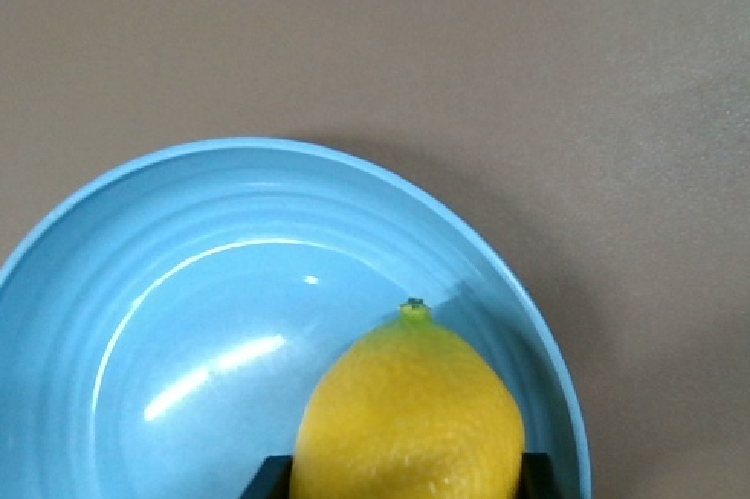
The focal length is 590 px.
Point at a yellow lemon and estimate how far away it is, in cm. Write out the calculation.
Pixel: (407, 458)
Endpoints: (292, 463), (521, 463)
Apparent size = 521 - 292 = 229 px
True size: about 5.4 cm
Depth = focal length * true size / apparent size = 590 * 5.4 / 229 = 13.9 cm
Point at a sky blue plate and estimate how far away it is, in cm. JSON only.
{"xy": [121, 351], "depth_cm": 19.3}
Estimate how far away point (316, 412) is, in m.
0.143
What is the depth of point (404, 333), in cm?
15.2
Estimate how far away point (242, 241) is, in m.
0.185
